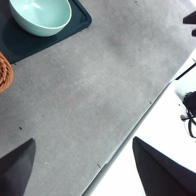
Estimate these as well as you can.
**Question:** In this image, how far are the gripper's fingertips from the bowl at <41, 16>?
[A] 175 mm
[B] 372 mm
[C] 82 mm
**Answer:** [B]

